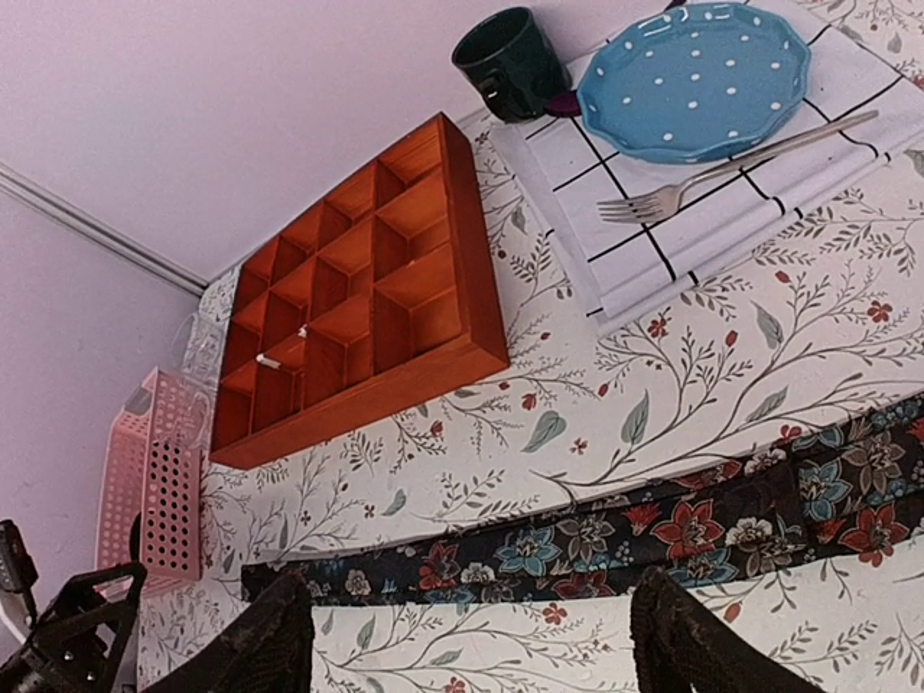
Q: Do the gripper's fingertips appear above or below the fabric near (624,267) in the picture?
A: below
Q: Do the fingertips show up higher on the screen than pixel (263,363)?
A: no
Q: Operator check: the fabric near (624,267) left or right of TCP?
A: right
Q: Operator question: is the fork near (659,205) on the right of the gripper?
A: yes
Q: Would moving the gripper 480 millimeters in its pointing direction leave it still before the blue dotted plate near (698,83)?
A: no
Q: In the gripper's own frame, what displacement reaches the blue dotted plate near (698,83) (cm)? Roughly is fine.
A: right by 19 centimeters, up by 14 centimeters, forward by 32 centimeters
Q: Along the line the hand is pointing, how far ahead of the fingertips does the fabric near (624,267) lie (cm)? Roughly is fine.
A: 24 centimeters
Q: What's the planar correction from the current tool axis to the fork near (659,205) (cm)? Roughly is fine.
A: right by 14 centimeters, up by 4 centimeters
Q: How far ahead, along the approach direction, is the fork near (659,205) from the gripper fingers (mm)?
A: 264 millimeters
